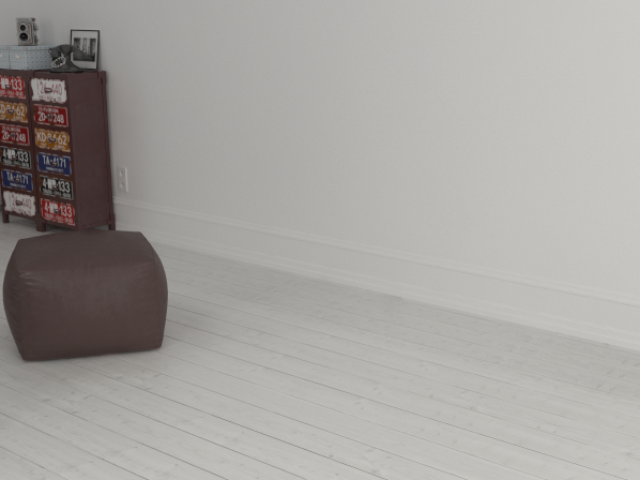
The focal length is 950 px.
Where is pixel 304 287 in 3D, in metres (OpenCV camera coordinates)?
(-0.07, 0.23, 4.52)

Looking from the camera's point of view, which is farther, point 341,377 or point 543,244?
point 543,244

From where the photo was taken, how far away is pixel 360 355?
3644mm

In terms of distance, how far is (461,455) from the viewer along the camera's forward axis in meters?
2.82

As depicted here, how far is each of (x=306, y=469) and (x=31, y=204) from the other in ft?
11.3

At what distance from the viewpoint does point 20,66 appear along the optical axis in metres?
5.45

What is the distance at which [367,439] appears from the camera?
115 inches

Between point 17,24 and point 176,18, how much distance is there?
112 centimetres

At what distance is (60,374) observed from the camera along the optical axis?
3440mm

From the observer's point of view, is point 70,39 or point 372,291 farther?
point 70,39

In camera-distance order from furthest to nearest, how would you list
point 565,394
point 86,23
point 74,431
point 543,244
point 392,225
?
point 86,23 > point 392,225 > point 543,244 > point 565,394 > point 74,431

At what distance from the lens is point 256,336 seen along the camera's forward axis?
384cm

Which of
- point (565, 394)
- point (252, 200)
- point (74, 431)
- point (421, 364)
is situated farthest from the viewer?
point (252, 200)

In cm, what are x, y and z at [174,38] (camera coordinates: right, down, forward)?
(-76, -105, 501)

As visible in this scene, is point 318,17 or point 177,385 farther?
point 318,17

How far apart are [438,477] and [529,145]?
65.3 inches

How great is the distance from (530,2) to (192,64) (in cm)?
192

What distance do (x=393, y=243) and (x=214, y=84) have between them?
131 cm

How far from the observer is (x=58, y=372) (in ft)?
11.3

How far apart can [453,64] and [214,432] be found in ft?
6.28

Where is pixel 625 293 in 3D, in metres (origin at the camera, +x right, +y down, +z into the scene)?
(1.19, 0.21, 3.72)

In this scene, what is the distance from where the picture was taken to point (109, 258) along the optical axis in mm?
3570

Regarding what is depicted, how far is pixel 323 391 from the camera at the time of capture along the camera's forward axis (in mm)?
3296
